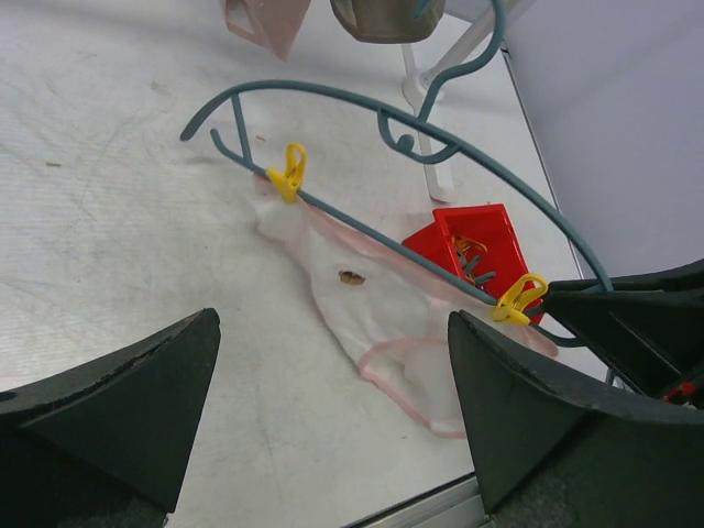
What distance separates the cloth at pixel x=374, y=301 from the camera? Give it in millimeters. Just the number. 368
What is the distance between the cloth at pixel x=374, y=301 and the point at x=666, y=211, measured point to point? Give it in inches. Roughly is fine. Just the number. 22
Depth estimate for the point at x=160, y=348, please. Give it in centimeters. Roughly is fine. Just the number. 10
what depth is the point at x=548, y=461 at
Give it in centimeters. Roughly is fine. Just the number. 8
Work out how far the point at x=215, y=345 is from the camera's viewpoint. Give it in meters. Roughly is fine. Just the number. 0.15
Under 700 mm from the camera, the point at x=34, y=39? Yep
